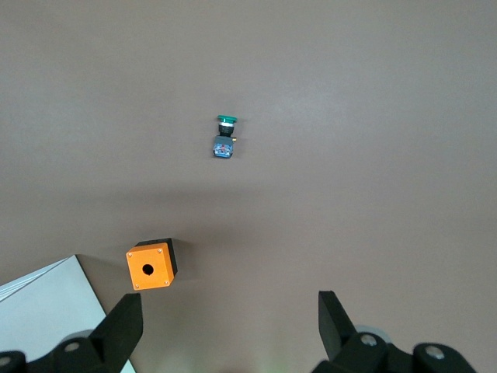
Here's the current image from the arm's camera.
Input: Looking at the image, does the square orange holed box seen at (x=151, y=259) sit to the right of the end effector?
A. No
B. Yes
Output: A
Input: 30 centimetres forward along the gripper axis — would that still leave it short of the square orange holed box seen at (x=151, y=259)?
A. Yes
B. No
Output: A
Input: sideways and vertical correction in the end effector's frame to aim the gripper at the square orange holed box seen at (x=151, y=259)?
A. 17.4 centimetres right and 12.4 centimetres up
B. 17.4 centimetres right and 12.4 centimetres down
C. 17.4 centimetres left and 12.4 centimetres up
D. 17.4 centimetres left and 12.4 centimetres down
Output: D
